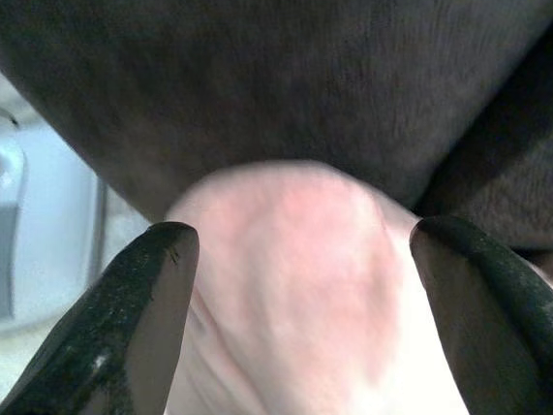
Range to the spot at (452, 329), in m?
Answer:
0.081 m from the camera.
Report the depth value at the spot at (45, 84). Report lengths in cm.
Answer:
16.8 cm.
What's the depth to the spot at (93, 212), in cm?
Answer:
Estimated at 45.9 cm.
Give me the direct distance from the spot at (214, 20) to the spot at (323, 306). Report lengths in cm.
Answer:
Around 10.6 cm.
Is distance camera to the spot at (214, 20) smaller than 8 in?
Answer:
Yes
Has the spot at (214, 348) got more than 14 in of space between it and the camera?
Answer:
No
